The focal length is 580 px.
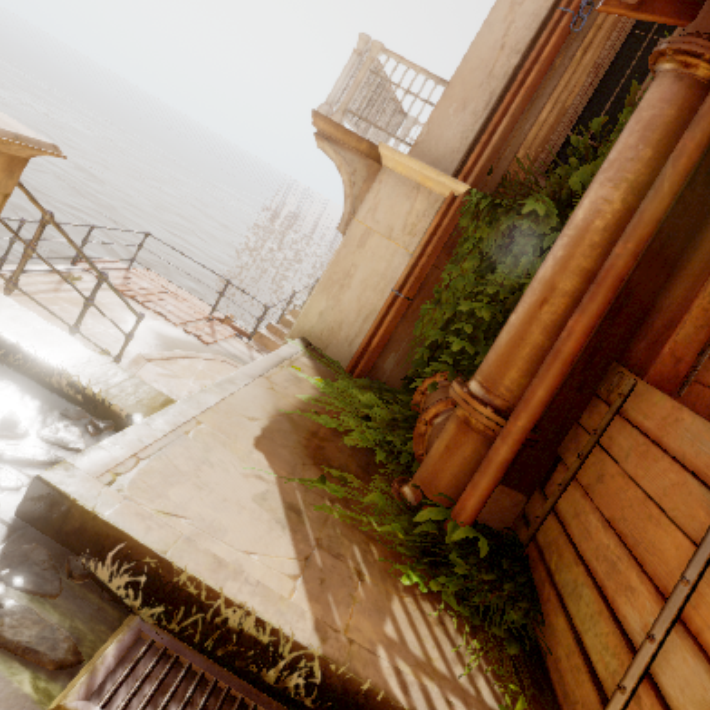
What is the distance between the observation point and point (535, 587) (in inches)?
148

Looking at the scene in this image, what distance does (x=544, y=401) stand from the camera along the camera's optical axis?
12.2 feet

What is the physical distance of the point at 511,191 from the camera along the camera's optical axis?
615 centimetres

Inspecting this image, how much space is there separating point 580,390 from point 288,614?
2.75 metres

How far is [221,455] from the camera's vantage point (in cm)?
358

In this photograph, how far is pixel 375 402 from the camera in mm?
5774

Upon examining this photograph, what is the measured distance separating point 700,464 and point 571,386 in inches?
60.2

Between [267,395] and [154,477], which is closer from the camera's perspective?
[154,477]

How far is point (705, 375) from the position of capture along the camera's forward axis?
3.51 meters

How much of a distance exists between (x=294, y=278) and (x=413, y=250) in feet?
217

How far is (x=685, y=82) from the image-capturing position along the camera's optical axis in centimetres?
349

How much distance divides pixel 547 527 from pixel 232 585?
2.27m

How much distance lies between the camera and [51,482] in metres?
2.63

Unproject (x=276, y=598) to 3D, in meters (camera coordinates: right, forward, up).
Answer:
(-0.33, 2.71, -1.04)

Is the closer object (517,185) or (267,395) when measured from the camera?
(267,395)

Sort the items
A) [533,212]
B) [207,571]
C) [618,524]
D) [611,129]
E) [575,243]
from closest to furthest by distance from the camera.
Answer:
[207,571]
[618,524]
[575,243]
[533,212]
[611,129]

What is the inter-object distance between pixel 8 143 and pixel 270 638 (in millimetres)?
3350

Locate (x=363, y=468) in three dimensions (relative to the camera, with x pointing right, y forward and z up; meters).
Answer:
(0.08, 4.49, -0.82)

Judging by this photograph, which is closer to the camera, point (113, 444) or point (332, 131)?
point (113, 444)

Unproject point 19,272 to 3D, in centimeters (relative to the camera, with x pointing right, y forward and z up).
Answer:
(-300, 544, 78)

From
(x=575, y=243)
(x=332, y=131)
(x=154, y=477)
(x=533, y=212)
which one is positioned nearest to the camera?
(x=154, y=477)

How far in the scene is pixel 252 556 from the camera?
2895mm

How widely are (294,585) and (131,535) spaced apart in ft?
2.52
